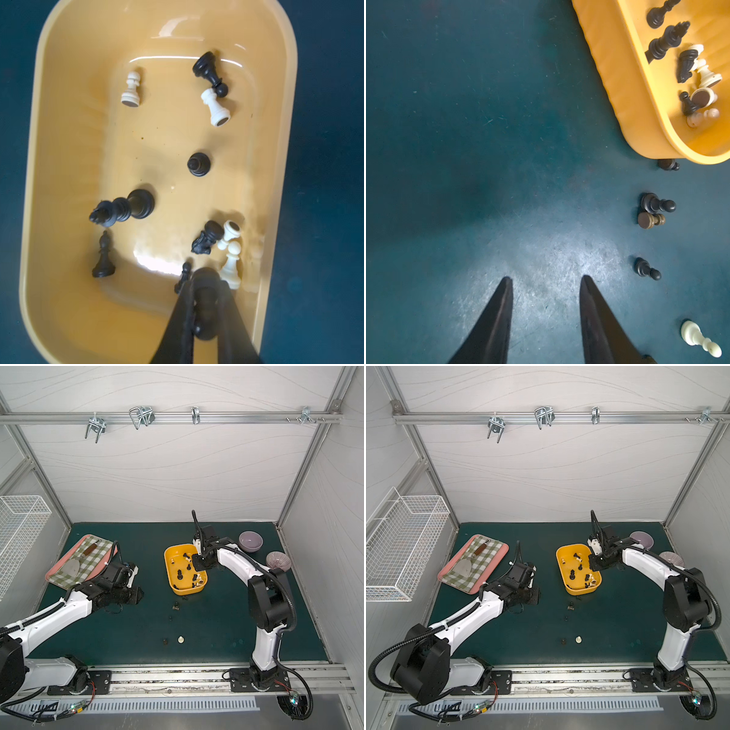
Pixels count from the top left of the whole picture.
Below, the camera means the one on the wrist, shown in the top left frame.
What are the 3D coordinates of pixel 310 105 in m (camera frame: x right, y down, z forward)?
(0.110, -0.061, 0.166)

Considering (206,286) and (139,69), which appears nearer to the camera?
(206,286)

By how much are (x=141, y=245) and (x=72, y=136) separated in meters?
0.11

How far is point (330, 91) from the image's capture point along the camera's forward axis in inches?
6.35

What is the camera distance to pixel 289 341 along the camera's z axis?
176mm

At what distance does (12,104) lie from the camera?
0.24m

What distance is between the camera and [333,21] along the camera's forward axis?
159 millimetres

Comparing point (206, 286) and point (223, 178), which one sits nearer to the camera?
point (206, 286)

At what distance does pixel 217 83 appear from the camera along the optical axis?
171mm

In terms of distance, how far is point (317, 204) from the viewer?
166 millimetres

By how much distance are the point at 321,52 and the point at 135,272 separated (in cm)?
24.9

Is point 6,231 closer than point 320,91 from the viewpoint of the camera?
No

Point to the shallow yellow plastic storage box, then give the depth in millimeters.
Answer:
(55, 157), 160 millimeters

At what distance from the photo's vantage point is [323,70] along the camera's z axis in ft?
0.53

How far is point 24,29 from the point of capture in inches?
9.39

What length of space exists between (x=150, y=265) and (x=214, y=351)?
0.08m

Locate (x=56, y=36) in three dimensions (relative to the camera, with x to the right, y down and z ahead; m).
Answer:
(-0.084, -0.092, 0.144)

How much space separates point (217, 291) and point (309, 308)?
0.462 ft
